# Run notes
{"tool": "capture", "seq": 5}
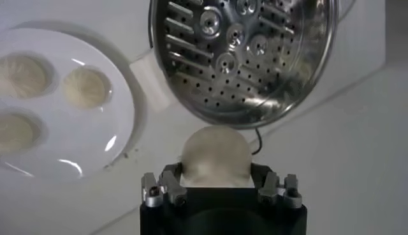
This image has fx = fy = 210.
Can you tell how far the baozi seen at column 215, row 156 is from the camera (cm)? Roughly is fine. Roughly 23 centimetres.
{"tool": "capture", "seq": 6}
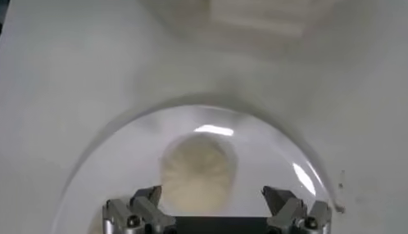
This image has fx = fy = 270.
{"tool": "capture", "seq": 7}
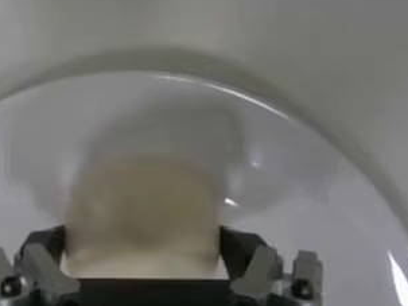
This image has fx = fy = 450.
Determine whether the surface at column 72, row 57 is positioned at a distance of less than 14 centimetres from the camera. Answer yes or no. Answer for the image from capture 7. No.
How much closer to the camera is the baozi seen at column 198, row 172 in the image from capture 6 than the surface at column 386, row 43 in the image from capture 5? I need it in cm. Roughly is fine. 37 centimetres.
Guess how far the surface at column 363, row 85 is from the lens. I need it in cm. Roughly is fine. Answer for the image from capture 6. Roughly 37 centimetres.
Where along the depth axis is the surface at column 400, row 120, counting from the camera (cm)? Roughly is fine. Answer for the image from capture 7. Roughly 28 centimetres.
